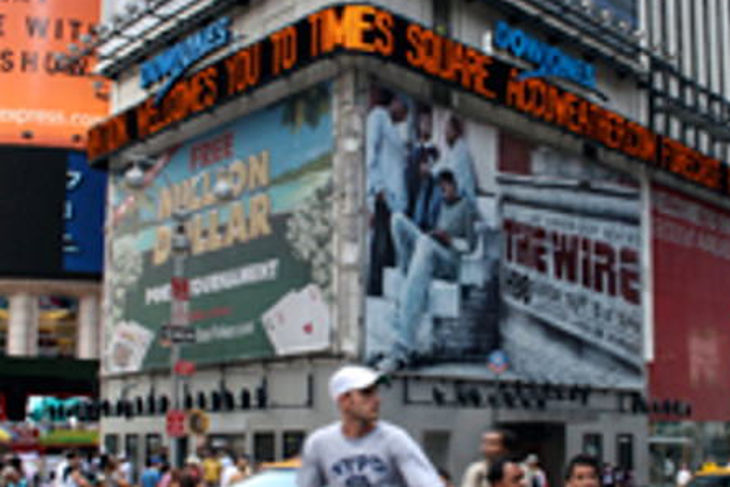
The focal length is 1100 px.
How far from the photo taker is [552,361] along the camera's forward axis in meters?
35.4

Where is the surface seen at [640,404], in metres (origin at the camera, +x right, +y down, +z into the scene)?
(10.11, 5.90, 39.49)

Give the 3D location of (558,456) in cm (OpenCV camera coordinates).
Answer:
(651, 718, 3637)

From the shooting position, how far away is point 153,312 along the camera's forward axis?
3778 centimetres

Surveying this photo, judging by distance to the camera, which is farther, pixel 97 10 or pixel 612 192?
pixel 97 10

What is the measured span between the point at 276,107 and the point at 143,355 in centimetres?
1038

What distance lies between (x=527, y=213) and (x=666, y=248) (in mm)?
9437

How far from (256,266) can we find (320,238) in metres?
3.20

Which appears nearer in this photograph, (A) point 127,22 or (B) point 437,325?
(B) point 437,325

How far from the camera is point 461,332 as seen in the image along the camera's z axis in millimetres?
32326

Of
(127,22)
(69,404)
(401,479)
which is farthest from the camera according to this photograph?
(69,404)

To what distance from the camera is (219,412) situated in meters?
33.9

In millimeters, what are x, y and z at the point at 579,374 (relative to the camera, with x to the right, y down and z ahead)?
(7266, 4439, 36606)

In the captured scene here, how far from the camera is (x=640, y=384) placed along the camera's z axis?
3961 cm

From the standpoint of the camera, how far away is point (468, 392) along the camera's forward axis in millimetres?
32455

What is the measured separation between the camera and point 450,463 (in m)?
32.5

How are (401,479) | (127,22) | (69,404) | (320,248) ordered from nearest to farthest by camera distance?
1. (401,479)
2. (320,248)
3. (127,22)
4. (69,404)

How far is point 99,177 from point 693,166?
34.2 m

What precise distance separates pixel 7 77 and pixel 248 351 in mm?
35919

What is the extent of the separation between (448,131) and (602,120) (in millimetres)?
7388

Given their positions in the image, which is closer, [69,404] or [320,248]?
[320,248]

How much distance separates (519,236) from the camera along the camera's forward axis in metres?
34.8

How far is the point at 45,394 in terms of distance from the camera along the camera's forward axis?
64.0 metres
